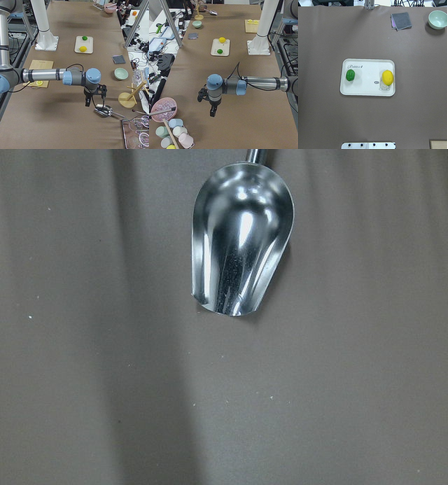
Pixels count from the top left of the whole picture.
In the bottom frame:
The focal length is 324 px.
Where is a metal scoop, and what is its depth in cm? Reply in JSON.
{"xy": [241, 247], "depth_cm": 32.9}
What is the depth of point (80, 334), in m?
0.352
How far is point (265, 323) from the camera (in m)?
0.352
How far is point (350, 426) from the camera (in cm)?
35.3
